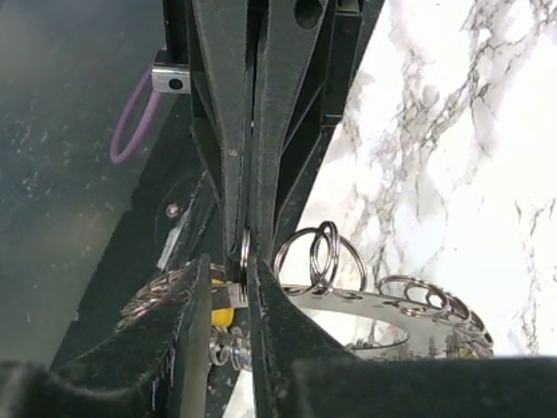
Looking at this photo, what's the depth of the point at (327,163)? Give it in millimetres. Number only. 416
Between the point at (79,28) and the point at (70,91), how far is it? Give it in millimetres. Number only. 88
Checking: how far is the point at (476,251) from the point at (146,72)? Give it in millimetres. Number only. 349
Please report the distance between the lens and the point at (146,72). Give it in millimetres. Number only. 515
